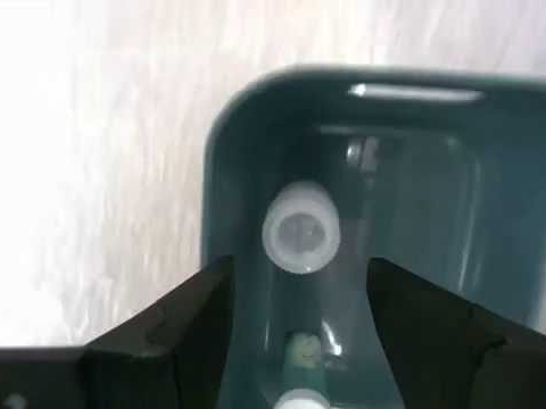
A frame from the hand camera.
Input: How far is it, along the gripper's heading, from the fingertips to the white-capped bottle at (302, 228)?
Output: around 47 mm
